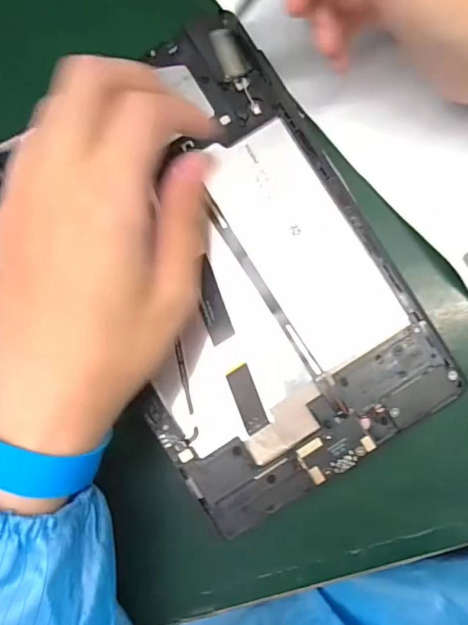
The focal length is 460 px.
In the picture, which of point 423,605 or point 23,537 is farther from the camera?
point 423,605

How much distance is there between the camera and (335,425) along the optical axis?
8.96 inches

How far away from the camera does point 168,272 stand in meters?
0.192

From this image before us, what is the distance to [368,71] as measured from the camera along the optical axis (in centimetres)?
27.9

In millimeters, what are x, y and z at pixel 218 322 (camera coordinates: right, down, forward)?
(-7, 7, 244)

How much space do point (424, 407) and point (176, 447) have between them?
130 millimetres

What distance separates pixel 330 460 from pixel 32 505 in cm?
13.6

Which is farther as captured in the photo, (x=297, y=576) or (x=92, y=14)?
(x=92, y=14)

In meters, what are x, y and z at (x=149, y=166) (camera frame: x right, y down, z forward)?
(-0.029, -0.052, 0.179)

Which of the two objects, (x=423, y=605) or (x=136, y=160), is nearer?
(x=136, y=160)

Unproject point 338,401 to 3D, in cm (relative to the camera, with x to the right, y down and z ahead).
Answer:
(5.5, 4.7, 22.9)

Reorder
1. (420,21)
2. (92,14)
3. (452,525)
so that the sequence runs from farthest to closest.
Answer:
1. (92,14)
2. (452,525)
3. (420,21)

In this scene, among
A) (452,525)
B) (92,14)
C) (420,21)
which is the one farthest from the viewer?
(92,14)

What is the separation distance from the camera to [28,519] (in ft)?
0.586

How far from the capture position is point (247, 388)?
0.237 meters

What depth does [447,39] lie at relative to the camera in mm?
209

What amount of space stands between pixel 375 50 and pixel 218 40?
95mm

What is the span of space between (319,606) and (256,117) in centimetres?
31.2

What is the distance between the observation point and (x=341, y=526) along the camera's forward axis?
24.3 cm

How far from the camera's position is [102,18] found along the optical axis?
0.577 meters

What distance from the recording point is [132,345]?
181 mm

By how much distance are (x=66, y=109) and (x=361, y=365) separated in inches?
6.59

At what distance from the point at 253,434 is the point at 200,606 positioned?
0.346 feet
